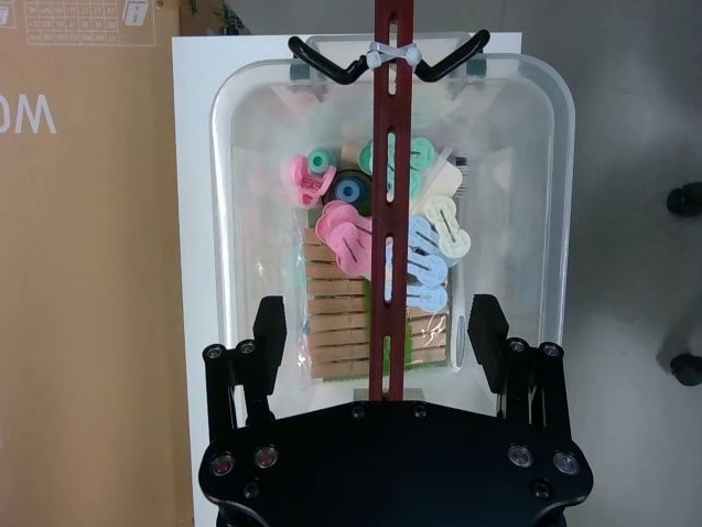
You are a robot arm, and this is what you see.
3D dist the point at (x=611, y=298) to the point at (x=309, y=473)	109.4 centimetres
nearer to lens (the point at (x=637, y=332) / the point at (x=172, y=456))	The point at (x=172, y=456)
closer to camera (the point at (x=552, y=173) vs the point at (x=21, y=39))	The point at (x=552, y=173)
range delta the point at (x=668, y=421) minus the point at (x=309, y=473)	96.9 centimetres
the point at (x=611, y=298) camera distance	100.6 centimetres
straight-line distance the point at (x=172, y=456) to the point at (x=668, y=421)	116.9 centimetres
